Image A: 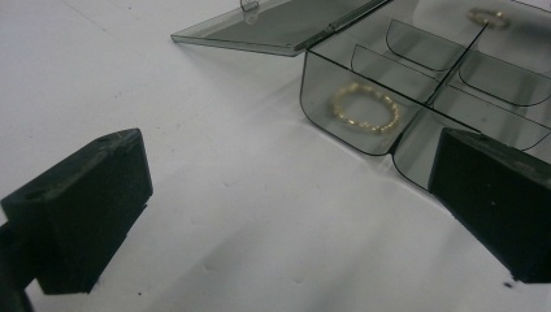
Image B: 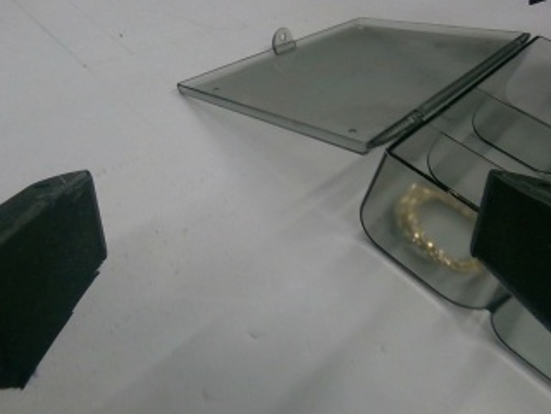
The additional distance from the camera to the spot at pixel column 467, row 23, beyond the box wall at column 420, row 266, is 20 centimeters.
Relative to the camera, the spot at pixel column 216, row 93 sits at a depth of 21 centimeters.
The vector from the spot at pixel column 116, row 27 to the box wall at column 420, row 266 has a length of 24 centimeters.
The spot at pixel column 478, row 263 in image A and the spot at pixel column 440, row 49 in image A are 20 centimeters apart.
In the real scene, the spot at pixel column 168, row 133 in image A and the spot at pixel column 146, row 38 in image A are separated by 11 centimeters, point to point.
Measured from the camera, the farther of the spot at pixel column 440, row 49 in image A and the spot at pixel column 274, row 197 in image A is the spot at pixel column 440, row 49 in image A.
